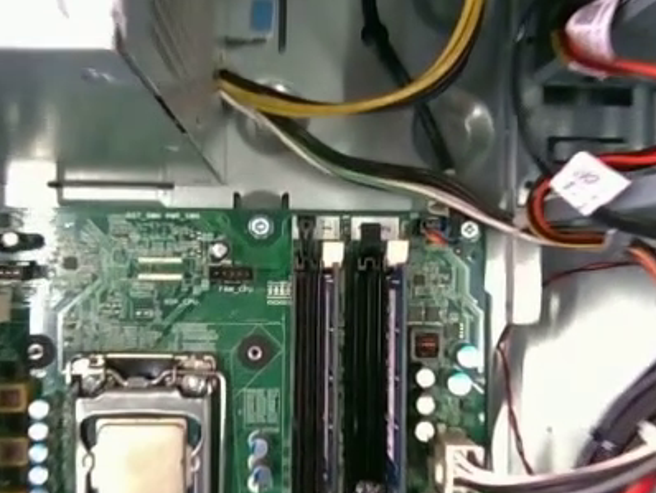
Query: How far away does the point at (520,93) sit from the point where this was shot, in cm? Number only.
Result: 24.0
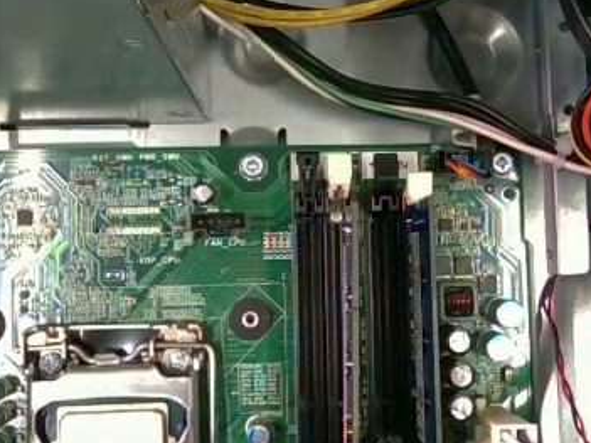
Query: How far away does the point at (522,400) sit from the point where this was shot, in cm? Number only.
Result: 18.5
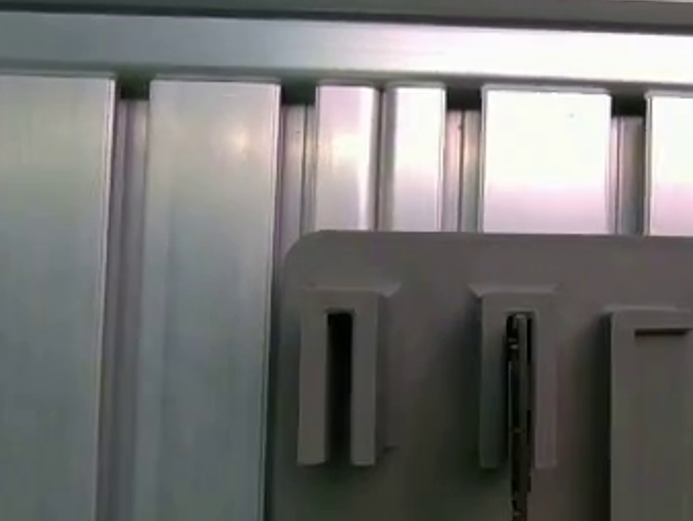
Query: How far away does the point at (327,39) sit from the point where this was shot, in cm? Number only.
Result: 19.9
